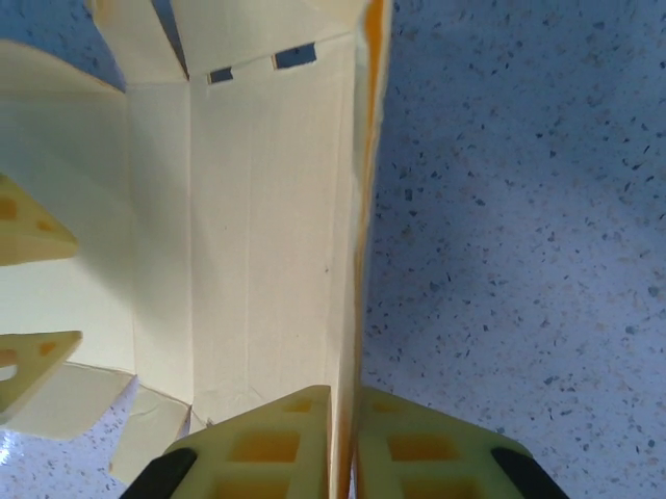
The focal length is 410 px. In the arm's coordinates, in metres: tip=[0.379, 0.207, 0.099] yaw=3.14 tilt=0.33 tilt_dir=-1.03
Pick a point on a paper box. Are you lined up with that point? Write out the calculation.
Paper box: pixel (209, 184)
Where the gripper would land: (374, 297)
Offset right in the image ≈ -0.072 m
Offset up in the image ≈ 0.050 m
Image right, in the arm's axes = (cos(yaw), sin(yaw)) = (cos(3.14), sin(3.14)) = (-1.000, 0.002)
Image up, in the arm's axes = (-sin(yaw), cos(yaw)) = (-0.002, -1.000)
Move = offset right * image right + offset up * image up = -0.072 * (-1.000, 0.002) + 0.050 * (-0.002, -1.000) = (0.072, -0.050) m
New position = tip + move = (0.379, 0.207) + (0.072, -0.050) = (0.451, 0.157) m
Distance to move = sqrt(0.072^2 + (-0.050)^2) = 0.088 m
Lined up (within 0.02 m)? 0.088 >= 0.02, so no
